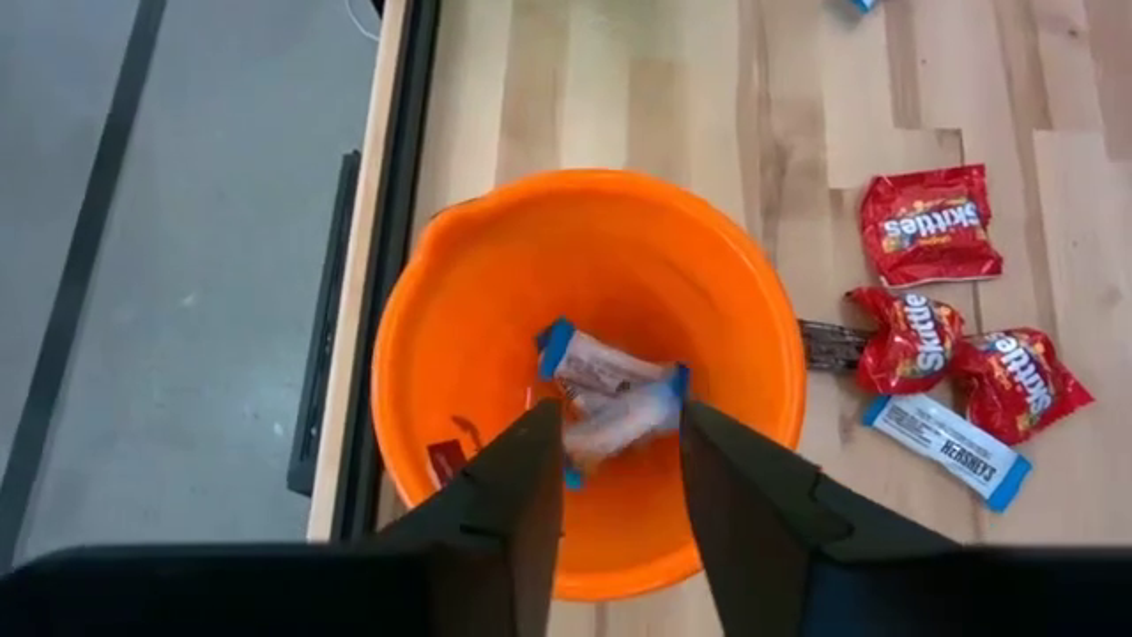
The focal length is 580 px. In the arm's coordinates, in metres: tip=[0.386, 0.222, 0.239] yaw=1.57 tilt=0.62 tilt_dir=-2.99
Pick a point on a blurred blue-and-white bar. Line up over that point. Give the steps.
Blurred blue-and-white bar: pixel (623, 420)
Where the gripper would land: (634, 460)
Offset right in the picture ≈ -0.005 m
Offset up in the picture ≈ 0.020 m
Picture right, in the arm's axes = (cos(yaw), sin(yaw)) = (cos(1.57), sin(1.57)) = (0.001, 1.000)
Picture up, in the arm's axes = (-sin(yaw), cos(yaw)) = (-1.000, 0.001)
Move = offset right * picture right + offset up * picture up = -0.005 * (0.001, 1.000) + 0.020 * (-1.000, 0.001) = (-0.020, -0.005) m
Target = tip + move = (0.386, 0.222) + (-0.020, -0.005) = (0.366, 0.217) m
Length of the move = sqrt((-0.020)^2 + (-0.005)^2) = 0.021 m
Lined up already (within 0.02 m)? 0.021 >= 0.02, so no
